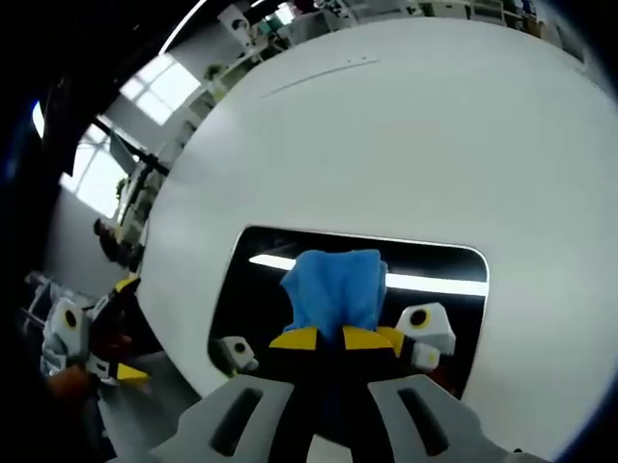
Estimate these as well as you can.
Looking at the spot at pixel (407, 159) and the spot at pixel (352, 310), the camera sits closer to the spot at pixel (352, 310).
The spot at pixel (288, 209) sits 204 millimetres from the camera.
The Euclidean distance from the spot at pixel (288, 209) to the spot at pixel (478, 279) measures 178 millimetres.
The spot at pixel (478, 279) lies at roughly 99 millimetres from the camera.
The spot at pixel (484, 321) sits 88 millimetres from the camera.
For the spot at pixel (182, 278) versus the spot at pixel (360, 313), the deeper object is the spot at pixel (182, 278).
